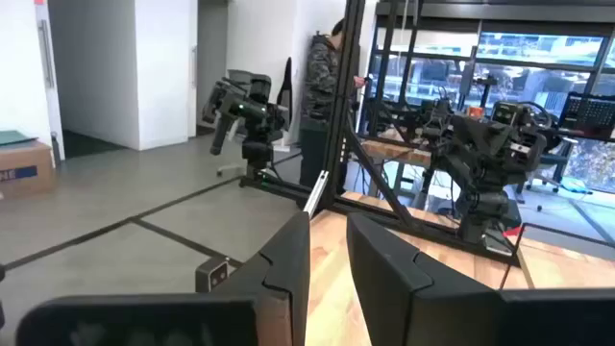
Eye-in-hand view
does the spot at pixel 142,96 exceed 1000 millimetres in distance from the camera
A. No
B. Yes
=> B
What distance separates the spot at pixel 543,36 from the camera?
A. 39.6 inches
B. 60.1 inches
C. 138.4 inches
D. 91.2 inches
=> C
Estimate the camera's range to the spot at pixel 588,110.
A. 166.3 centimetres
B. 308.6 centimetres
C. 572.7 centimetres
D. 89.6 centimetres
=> B
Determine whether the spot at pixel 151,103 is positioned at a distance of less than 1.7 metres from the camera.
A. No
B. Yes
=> A
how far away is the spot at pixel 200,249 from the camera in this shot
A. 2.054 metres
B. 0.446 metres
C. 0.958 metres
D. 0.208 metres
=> A
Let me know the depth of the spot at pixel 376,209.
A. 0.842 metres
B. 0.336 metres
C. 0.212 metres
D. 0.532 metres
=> A
